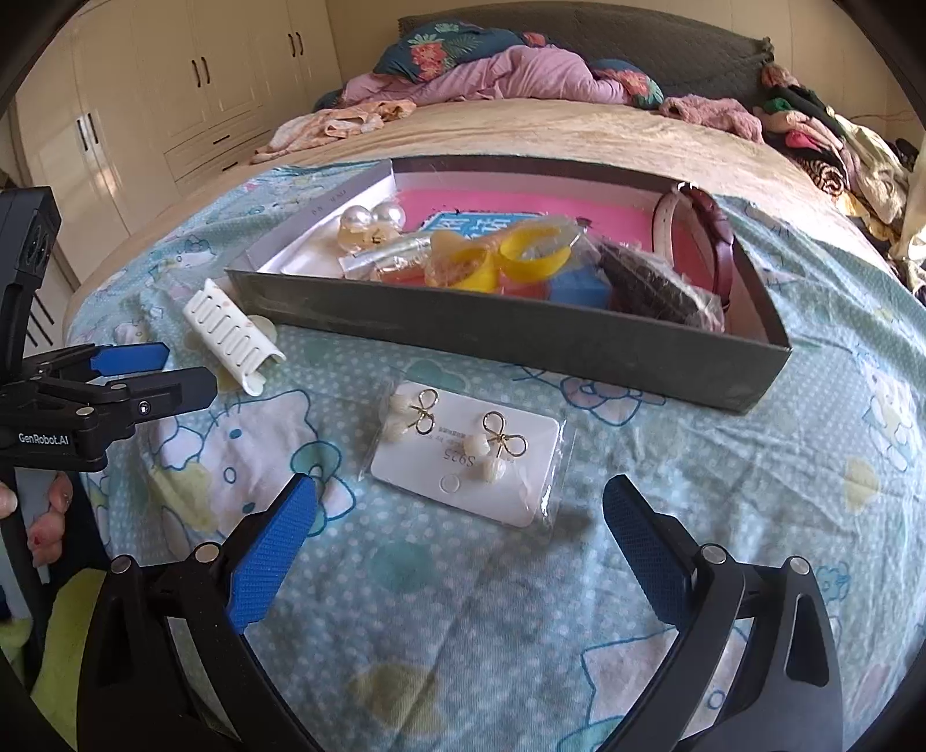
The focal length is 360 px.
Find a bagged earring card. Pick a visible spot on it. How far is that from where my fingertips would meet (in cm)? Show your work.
Where the fingertips would meet: pixel (462, 478), depth: about 12.9 cm
Bagged earring card: pixel (484, 458), depth: about 12.0 cm
Ahead = object depth - fingertip depth = 12.0 - 12.9 = -0.9 cm
Right of the fingertips: about 0.7 cm
Down from the fingertips: about -1.0 cm
Total distance = sqrt(ahead^2 + right^2 + down^2) = sqrt((-0.9)^2 + 0.7^2 + (-1.0)^2) = 1.5 cm
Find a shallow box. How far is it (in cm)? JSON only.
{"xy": [287, 277], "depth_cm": 15.9}
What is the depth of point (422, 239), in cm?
19.8
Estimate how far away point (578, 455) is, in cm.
12.7
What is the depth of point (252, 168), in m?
0.771
